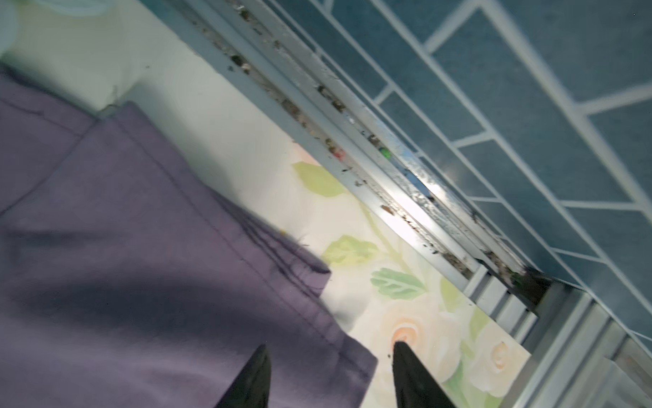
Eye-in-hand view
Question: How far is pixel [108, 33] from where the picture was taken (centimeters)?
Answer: 15.4 cm

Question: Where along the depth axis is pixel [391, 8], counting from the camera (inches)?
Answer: 5.2 in

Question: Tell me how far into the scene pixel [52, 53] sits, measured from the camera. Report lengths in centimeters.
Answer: 14.8 cm

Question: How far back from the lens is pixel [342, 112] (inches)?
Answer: 8.8 in

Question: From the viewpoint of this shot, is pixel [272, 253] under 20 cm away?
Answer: yes

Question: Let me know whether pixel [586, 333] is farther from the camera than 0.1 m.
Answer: yes

